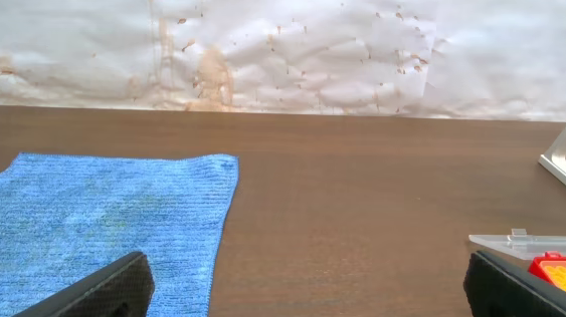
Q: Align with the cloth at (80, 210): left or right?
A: left
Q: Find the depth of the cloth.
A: 36.3 cm
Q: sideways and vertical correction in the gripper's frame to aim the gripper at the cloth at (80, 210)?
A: 26.1 cm left, then 14.7 cm down
